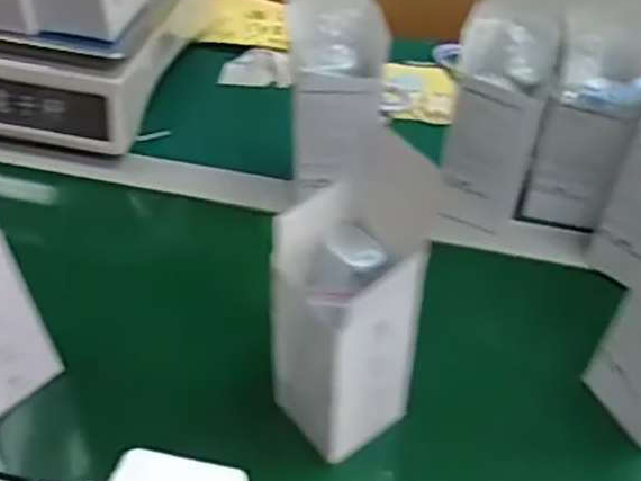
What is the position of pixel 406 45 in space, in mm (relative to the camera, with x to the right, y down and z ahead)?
(105, -237, 944)

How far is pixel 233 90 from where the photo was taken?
899mm

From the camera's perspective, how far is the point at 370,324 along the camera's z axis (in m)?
0.490

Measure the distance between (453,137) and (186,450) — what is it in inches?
16.28

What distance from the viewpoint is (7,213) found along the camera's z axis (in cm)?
81.2

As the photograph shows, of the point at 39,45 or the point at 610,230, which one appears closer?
the point at 610,230

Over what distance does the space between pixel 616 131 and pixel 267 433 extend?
454mm

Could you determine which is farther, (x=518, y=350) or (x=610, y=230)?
(x=518, y=350)

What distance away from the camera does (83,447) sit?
78.7 centimetres

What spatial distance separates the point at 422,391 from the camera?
0.792 metres

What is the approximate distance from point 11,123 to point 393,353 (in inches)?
18.90

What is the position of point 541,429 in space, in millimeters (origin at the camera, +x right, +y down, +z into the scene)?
(208, 178, 734)

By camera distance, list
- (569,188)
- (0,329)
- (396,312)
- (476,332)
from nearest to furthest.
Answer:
(396,312)
(0,329)
(569,188)
(476,332)

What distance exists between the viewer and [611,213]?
661 millimetres

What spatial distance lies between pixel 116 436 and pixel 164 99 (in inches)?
14.53

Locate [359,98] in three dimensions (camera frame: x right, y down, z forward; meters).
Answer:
(0.032, -0.118, 0.650)

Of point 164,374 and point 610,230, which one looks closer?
point 610,230

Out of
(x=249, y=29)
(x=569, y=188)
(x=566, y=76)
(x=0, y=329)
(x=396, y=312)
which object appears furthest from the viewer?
(x=249, y=29)

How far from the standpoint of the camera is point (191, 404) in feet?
2.681

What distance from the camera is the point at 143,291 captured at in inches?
32.85

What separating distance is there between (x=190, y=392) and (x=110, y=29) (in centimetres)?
36.7

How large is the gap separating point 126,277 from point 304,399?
0.341 meters

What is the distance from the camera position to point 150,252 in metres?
0.838
